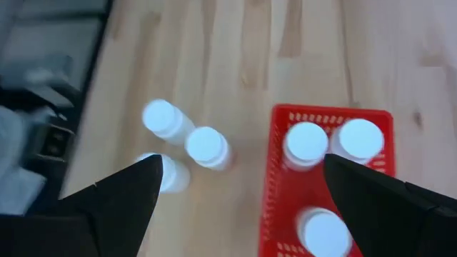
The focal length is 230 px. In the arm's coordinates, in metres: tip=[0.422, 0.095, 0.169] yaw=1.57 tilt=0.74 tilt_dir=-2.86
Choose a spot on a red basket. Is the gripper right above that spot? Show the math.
Red basket: at (295, 190)
Where the gripper would land: (271, 189)
Error right in the image ≈ 0.025 m
Error up in the image ≈ 0.002 m
Image right, in the arm's axes = (cos(yaw), sin(yaw)) = (cos(1.57), sin(1.57)) = (0.001, 1.000)
Image up, in the arm's axes = (-sin(yaw), cos(yaw)) = (-1.000, 0.001)
Move = error right * image right + error up * image up = 0.025 * (0.001, 1.000) + 0.002 * (-1.000, 0.001) = (-0.002, 0.025) m
Target = tip + move = (0.422, 0.095) + (-0.002, 0.025) = (0.420, 0.120) m
Length of the move = sqrt((-0.002)^2 + 0.025^2) = 0.025 m
Lined up (within 0.02 m)? 0.025 >= 0.02, so no
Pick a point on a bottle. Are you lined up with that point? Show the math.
Bottle: at (166, 121)
Where the gripper would land: (271, 189)
Error right in the image ≈ -0.102 m
Error up in the image ≈ 0.068 m
Image right, in the arm's axes = (cos(yaw), sin(yaw)) = (cos(1.57), sin(1.57)) = (0.001, 1.000)
Image up, in the arm's axes = (-sin(yaw), cos(yaw)) = (-1.000, 0.001)
Move = error right * image right + error up * image up = -0.102 * (0.001, 1.000) + 0.068 * (-1.000, 0.001) = (-0.068, -0.102) m
Target = tip + move = (0.422, 0.095) + (-0.068, -0.102) = (0.354, -0.007) m
Length of the move = sqrt((-0.068)^2 + (-0.102)^2) = 0.123 m
Lined up (within 0.02 m)? 0.123 >= 0.02, so no
